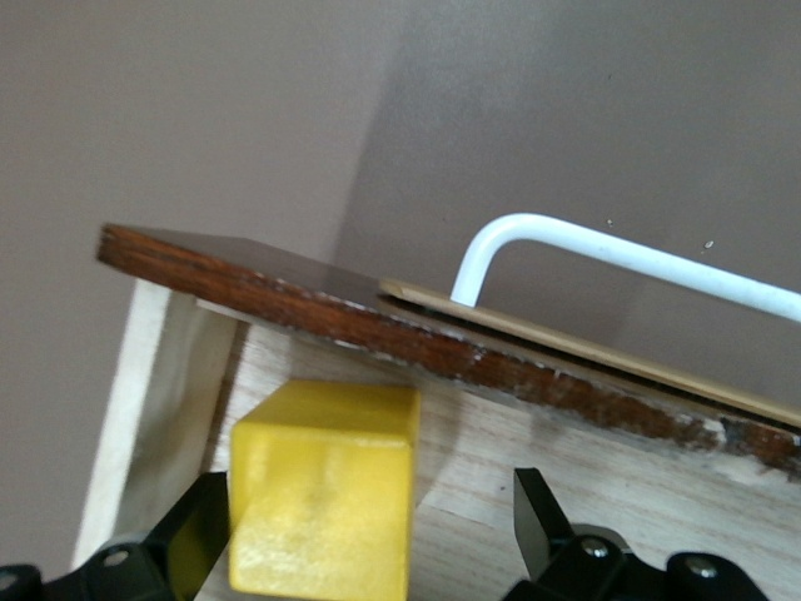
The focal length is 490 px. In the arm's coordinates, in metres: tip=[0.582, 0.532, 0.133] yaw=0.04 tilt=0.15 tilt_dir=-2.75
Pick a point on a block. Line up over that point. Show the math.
Block: pixel (323, 487)
Where the gripper would land: (371, 478)
Gap right in the picture ≈ -0.006 m
Gap up in the picture ≈ 0.016 m
Picture right, in the arm's axes = (cos(yaw), sin(yaw)) = (cos(0.04), sin(0.04)) = (0.999, 0.040)
Picture up, in the arm's axes = (-sin(yaw), cos(yaw)) = (-0.040, 0.999)
Move = gap right × picture right + gap up × picture up = -0.006 × (0.999, 0.040) + 0.016 × (-0.040, 0.999) = (-0.007, 0.016) m
Target = tip + move = (0.582, 0.532) + (-0.007, 0.016) = (0.575, 0.548) m
Length of the move = √((-0.007)² + 0.016²) = 0.017 m
Already lined up (within 0.02 m)? 0.017 < 0.02, so yes
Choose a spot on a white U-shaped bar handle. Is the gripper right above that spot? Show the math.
White U-shaped bar handle: pixel (602, 257)
Where the gripper would land: (371, 478)
Gap right in the picture ≈ 0.068 m
Gap up in the picture ≈ 0.075 m
Picture right, in the arm's axes = (cos(yaw), sin(yaw)) = (cos(0.04), sin(0.04)) = (0.999, 0.040)
Picture up, in the arm's axes = (-sin(yaw), cos(yaw)) = (-0.040, 0.999)
Move = gap right × picture right + gap up × picture up = 0.068 × (0.999, 0.040) + 0.075 × (-0.040, 0.999) = (0.065, 0.078) m
Target = tip + move = (0.582, 0.532) + (0.065, 0.078) = (0.647, 0.610) m
Length of the move = √(0.065² + 0.078²) = 0.102 m
Lined up (within 0.02 m)? 0.102 ≥ 0.02, so no
